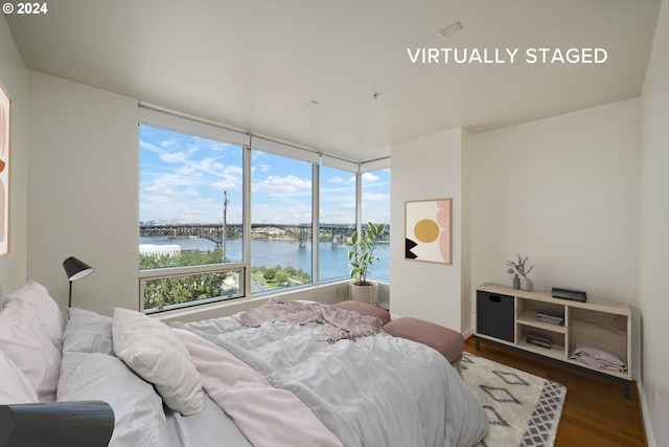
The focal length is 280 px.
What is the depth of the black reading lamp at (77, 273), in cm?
191.8
